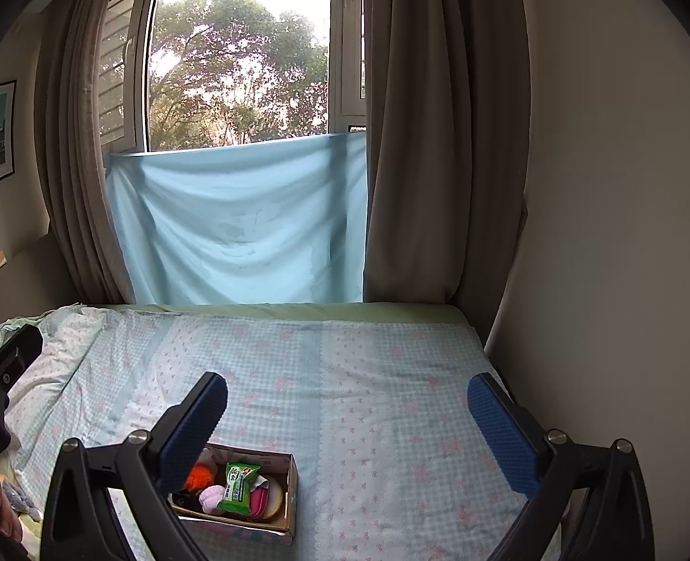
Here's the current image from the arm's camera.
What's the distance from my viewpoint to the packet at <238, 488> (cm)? ~41.2 cm
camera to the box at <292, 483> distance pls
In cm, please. ~44.5 cm
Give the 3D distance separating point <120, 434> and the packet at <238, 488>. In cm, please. ~45.4 cm
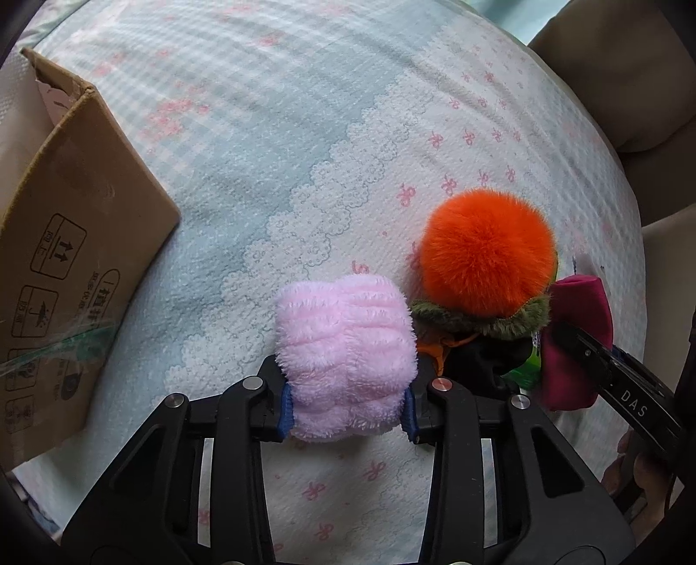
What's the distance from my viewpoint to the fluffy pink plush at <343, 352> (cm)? ~8.3 cm
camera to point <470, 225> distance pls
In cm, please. ~10.9 cm
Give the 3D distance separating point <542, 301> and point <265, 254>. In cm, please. ~13.9 cm
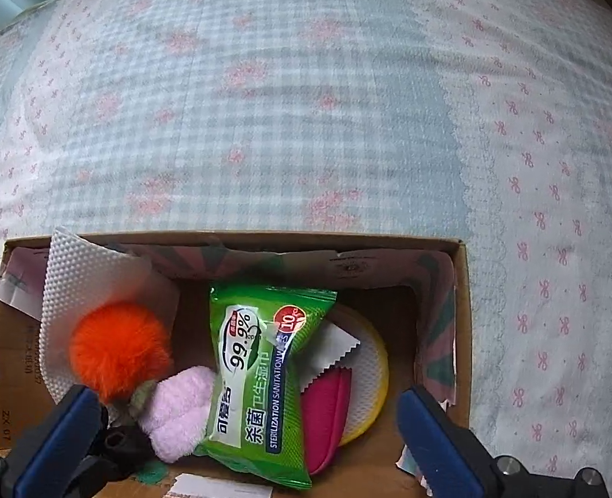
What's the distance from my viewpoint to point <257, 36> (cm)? ~34.8 cm
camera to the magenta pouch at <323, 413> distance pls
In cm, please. ~19.6 cm
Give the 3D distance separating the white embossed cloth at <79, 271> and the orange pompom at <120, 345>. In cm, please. ~5.4 cm
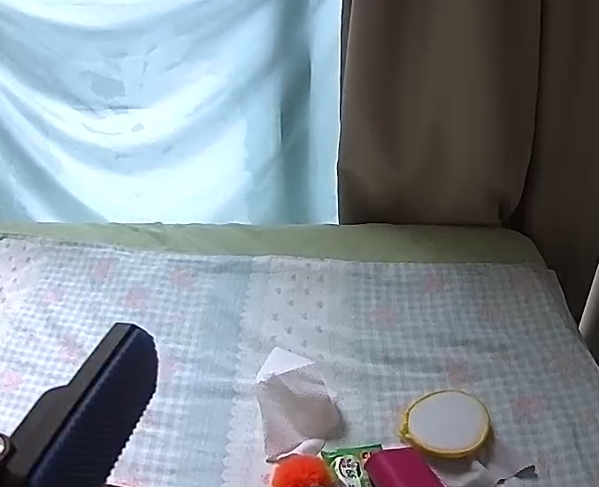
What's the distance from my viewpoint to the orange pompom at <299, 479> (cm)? ~57.9 cm
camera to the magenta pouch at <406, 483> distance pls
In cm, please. ~57.4 cm
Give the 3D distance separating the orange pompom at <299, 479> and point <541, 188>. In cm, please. ~74.7 cm
